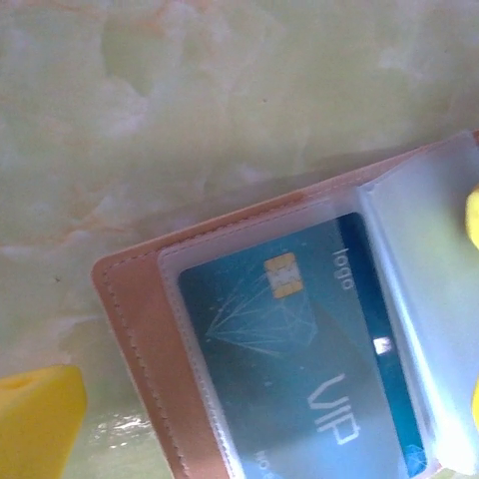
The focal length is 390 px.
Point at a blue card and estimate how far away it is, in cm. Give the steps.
Position in the image: (287, 311)
Edges: (219, 398), (394, 340)
Apparent span = √((394 - 219)² + (398 - 340)²) = 184 px
Real span ≈ 5.4 cm
Distance = focal length · real span / apparent span = 390 · 5.4 / 184 = 11.4 cm
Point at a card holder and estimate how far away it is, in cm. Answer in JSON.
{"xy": [139, 288], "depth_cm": 10.3}
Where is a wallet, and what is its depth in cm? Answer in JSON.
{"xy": [307, 333], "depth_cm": 11.0}
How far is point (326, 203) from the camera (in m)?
0.113
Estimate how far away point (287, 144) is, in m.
0.115
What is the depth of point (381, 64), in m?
0.121
